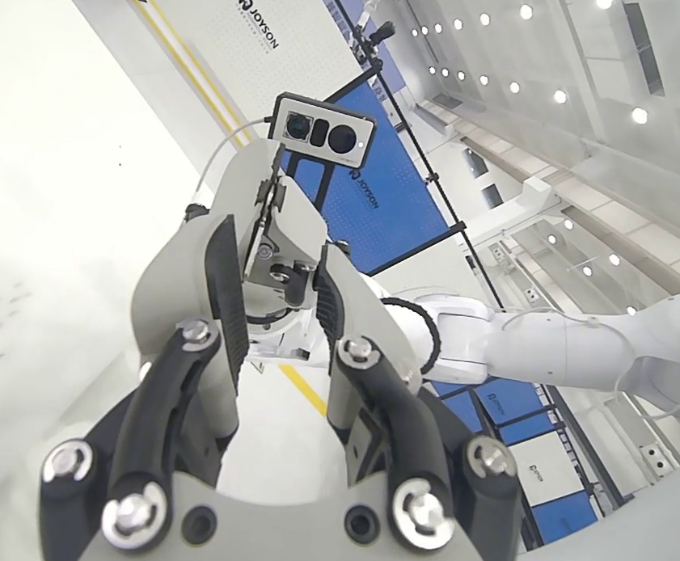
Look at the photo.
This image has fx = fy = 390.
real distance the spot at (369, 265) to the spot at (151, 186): 10.4 feet
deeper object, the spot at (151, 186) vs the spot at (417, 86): The spot at (417, 86)
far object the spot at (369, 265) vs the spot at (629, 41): The spot at (629, 41)
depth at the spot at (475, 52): 22.1 feet
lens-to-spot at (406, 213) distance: 10.5 feet
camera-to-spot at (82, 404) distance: 0.9 feet
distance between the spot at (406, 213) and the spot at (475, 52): 17.2 feet
